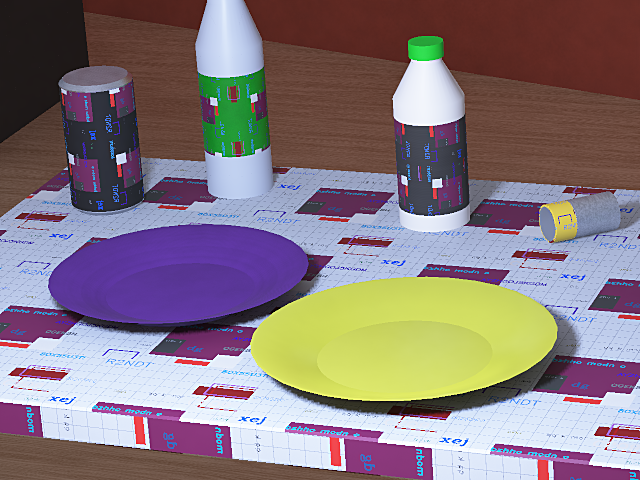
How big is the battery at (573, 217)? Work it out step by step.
True size ≈ 6.7 cm
Edges: (540, 225), (619, 208)
Size in pixels = sqrt((619 - 540)^2 + (225 - 208)^2) = 81 px
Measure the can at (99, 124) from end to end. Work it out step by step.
True size ≈ 13.3 cm
Edges: (94, 66), (109, 214)
Size in pixels = sqrt((109 - 94)^2 + (214 - 66)^2) = 149 px
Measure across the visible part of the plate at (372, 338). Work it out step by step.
True size ≈ 23.2 cm
Edges: (252, 338), (556, 338)
Size in pixels = 556 - 252 = 304 px
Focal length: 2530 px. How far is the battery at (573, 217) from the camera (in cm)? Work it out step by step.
Distance = focal length * true size / size in pixels = 2530 * 6.7 / 81 = 209.3 cm
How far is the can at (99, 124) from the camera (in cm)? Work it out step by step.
Distance = focal length * true size / size in pixels = 2530 * 13.3 / 149 = 225.8 cm
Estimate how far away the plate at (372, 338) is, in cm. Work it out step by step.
Distance = focal length * true size / size in pixels = 2530 * 23.2 / 304 = 193.1 cm
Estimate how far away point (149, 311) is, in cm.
203.5
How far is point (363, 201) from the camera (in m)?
2.249
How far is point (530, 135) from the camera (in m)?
4.964
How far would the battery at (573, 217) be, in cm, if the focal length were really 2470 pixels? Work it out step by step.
Distance = focal length * true size / size in pixels = 2470 * 6.7 / 81 = 204.3 cm
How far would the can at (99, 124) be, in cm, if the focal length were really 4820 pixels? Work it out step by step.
Distance = focal length * true size / size in pixels = 4820 * 13.3 / 149 = 430.2 cm
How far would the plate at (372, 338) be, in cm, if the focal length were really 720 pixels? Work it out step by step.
Distance = focal length * true size / size in pixels = 720 * 23.2 / 304 = 54.9 cm
